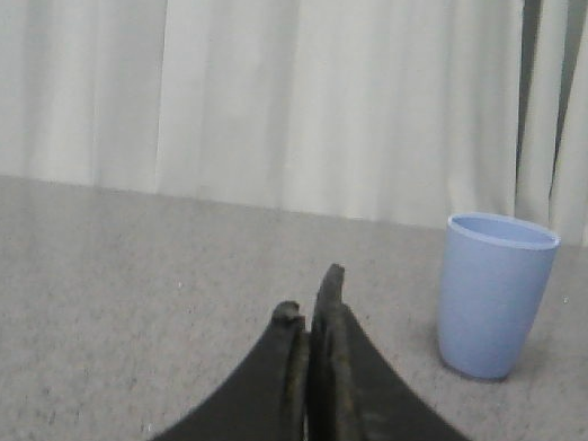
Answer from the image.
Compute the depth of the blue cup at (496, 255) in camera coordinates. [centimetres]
around 37.1 centimetres

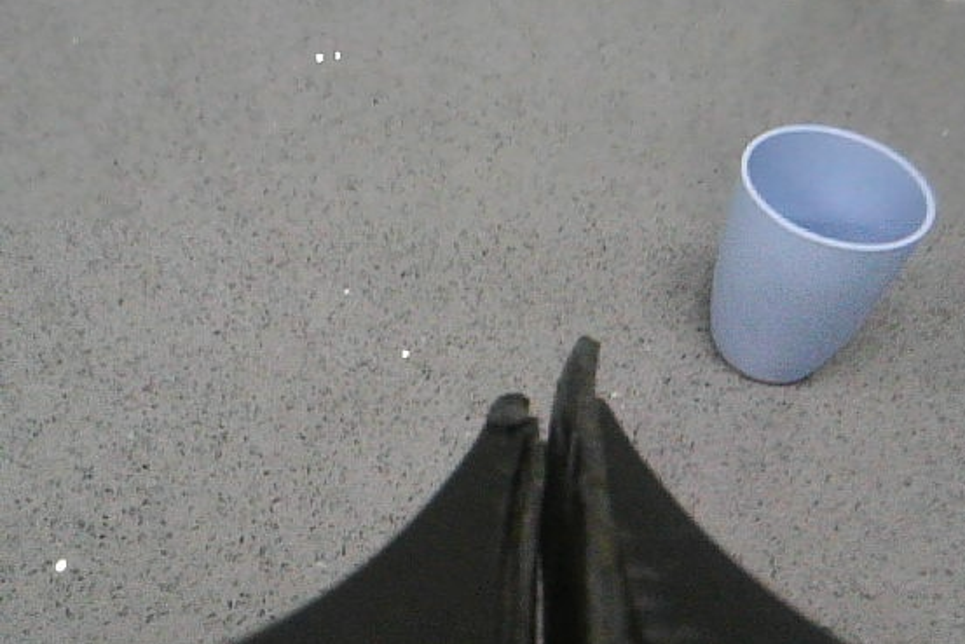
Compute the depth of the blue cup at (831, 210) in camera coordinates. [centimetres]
around 39.9 centimetres

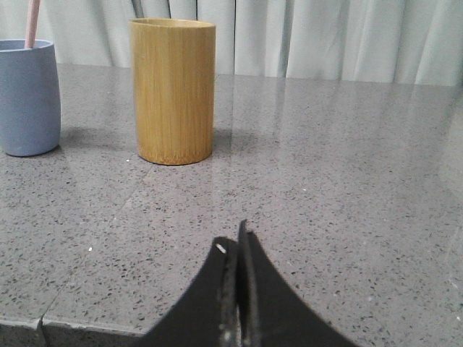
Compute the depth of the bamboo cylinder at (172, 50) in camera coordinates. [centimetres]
around 30.8 centimetres

